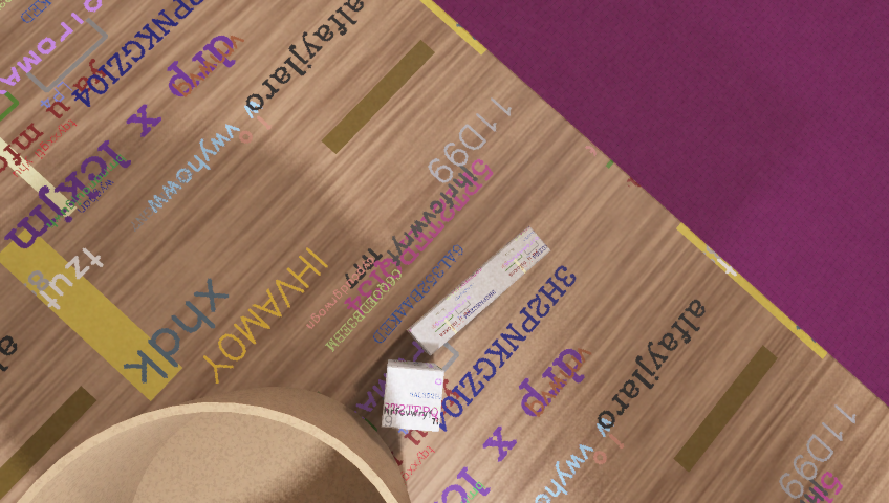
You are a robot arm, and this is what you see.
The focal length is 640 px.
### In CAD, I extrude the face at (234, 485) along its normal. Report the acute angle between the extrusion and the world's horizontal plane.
around 90°

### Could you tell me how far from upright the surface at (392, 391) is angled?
around 90°

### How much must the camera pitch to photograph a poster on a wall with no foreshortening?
around 81°

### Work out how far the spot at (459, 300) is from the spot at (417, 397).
around 64 mm

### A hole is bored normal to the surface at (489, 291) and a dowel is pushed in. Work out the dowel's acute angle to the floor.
around 90°

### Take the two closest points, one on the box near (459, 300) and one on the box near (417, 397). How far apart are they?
around 7 mm

